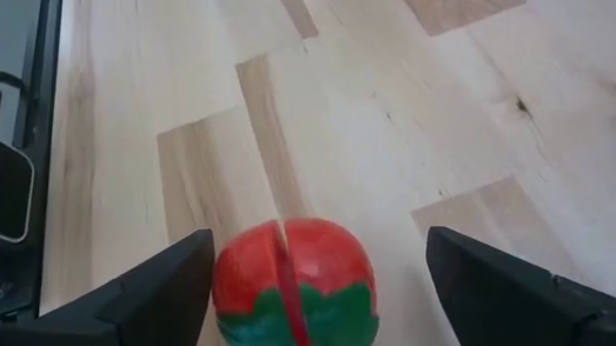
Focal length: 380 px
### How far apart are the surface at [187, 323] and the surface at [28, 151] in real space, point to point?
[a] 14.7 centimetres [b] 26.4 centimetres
[a]

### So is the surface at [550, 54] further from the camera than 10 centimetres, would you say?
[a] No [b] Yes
[b]

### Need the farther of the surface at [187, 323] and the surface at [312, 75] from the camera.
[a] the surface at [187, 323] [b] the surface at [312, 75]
[b]

